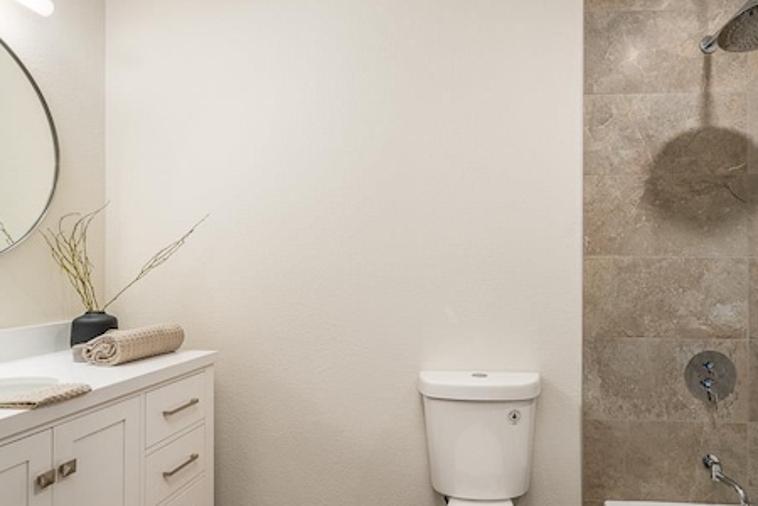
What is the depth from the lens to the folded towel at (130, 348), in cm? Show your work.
Edge pixels: (75, 356), (184, 332)
True size across the line of sight ≈ 32.4 cm
Size in the image = √((184 - 75)² + (356 - 332)²) = 112 px
Focal length ≈ 500 px
Distance = focal length · true size / size in the image = 500 · 32.4 / 112 = 144.6 cm
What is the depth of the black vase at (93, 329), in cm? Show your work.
Edge pixels: (69, 341), (117, 319)
True size across the line of sight ≈ 17.0 cm
Size in the image = √((117 - 69)² + (341 - 319)²) = 53 px
Distance = focal length · true size / size in the image = 500 · 17.0 / 53 = 160.4 cm
